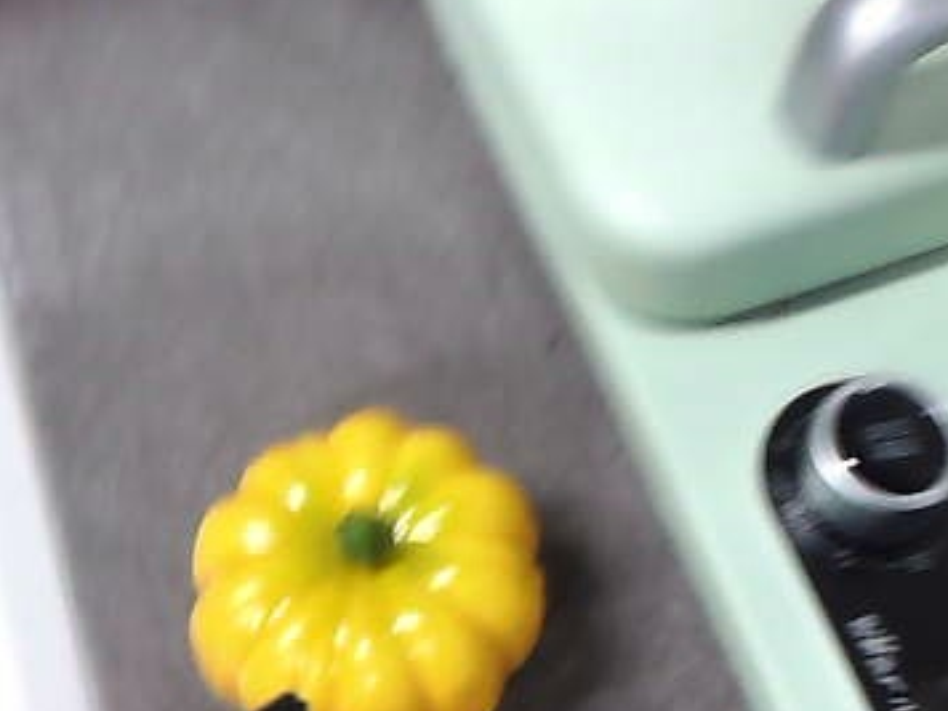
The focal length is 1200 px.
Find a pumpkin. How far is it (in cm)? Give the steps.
Position in the image: (368, 581)
Edge pixels: (217, 503), (522, 660)
Span in the image = √((522 - 217)² + (660 - 503)²) = 343 px
Actual span ≈ 7.9 cm
Depth = focal length · actual span / span in the image = 1200 · 7.9 / 343 = 27.6 cm
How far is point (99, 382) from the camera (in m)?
0.343
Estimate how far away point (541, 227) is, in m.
0.310
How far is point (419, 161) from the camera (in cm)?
38.2
